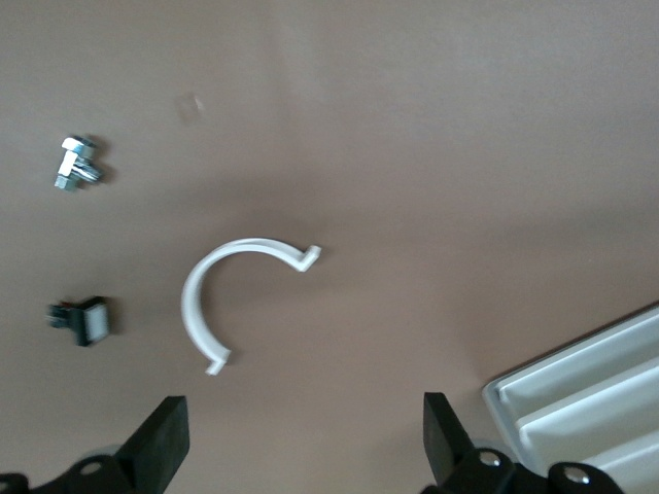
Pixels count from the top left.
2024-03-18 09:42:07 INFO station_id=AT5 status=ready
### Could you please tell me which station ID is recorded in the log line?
The station ID is AT5.

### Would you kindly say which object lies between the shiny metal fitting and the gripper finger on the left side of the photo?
A small black piece with a pale grey face lies between them.

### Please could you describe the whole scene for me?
A plain beige-brown surface is seen from above, with a white curved piece near the middle and a shiny metal fitting and a small black part to its left. Two black gripper fingers reach in from the bottom edge, and part of a pale tray with ridges or compartments shows at the lower right.

### what's the real distance the point at (566, 117) to the whole white curved clip at (193, 295)
17.1 inches

### Estimate the camera's range to the point at (508, 142).
15.8 inches

### Between the point at (213, 354) and the point at (143, 204), how far is it?
7.3 inches

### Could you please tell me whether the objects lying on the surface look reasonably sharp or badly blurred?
They look reasonably sharp, with clear outlines and only slight softness.

### How far is the whole white curved clip at (193, 295) from me, looking through this camera?
17.6 inches

